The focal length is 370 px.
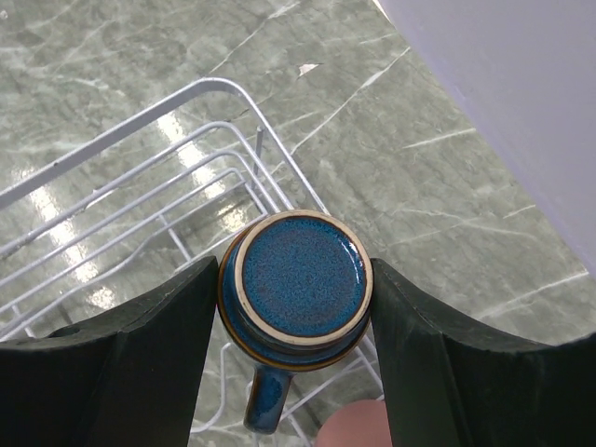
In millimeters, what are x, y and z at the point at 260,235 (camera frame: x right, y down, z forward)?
(-17, 5, 137)

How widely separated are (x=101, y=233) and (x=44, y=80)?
137mm

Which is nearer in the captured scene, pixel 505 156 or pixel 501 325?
pixel 501 325

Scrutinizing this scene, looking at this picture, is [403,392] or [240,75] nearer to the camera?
[403,392]

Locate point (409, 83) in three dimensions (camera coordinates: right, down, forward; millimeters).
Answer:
(91, -120, 317)

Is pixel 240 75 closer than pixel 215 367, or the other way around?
pixel 215 367

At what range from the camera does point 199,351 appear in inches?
4.82

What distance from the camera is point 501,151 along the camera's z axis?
0.310 m

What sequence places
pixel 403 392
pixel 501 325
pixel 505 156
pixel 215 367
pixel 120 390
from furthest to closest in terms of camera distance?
pixel 505 156
pixel 501 325
pixel 215 367
pixel 403 392
pixel 120 390

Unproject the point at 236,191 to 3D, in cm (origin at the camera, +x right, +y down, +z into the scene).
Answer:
(-5.4, -2.4, 29.0)

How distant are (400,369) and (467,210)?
235mm

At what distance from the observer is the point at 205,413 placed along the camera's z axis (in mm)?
260

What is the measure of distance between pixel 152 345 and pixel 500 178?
0.307 m

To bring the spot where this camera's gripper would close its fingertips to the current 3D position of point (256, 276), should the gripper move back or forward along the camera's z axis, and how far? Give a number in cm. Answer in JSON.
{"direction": "back", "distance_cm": 1.9}

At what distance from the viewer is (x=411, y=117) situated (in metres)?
0.311

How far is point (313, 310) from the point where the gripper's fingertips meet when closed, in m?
0.026

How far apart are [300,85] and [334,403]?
25.4cm

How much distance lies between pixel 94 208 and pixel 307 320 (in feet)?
0.745

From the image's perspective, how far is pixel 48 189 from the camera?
0.915ft

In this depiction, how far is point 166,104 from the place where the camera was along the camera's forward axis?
17.6 centimetres

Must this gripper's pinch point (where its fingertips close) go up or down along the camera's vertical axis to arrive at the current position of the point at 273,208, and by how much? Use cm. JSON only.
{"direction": "up", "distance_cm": 2.8}

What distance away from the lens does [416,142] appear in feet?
1.010

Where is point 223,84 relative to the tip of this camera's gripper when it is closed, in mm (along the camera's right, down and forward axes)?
(-36, -87, 33)

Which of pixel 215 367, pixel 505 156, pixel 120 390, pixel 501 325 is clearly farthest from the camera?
pixel 505 156

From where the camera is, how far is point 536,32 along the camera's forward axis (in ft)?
0.771

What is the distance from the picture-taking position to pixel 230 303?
0.132m

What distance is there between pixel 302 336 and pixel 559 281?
26.9 centimetres
